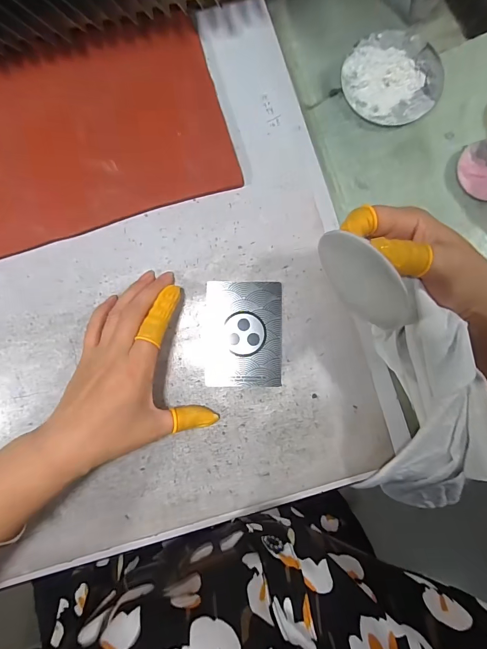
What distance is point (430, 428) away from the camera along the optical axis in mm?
237

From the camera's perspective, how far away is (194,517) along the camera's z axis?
0.940 ft

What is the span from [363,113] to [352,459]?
293mm

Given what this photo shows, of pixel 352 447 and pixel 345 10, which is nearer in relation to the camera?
pixel 352 447

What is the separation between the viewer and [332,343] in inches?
11.47

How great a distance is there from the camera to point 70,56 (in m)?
0.311

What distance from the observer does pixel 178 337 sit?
0.297m

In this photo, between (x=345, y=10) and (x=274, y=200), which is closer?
(x=274, y=200)

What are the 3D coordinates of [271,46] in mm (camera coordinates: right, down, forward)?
(25, -247, 314)

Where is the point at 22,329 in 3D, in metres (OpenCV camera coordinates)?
(-0.190, 0.005, 0.303)

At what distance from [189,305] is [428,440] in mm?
205

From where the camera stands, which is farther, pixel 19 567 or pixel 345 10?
pixel 345 10

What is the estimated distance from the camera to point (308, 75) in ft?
1.057

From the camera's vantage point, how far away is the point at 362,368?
11.37 inches

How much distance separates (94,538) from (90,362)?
0.149 metres

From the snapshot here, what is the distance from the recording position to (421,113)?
303 millimetres

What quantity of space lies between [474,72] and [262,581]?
0.425 metres

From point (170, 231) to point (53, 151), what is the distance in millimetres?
119

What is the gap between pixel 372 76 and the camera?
1.001ft

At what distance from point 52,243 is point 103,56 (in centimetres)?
17.0

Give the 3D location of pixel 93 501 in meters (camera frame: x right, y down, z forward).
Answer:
(-0.125, 0.147, 0.293)
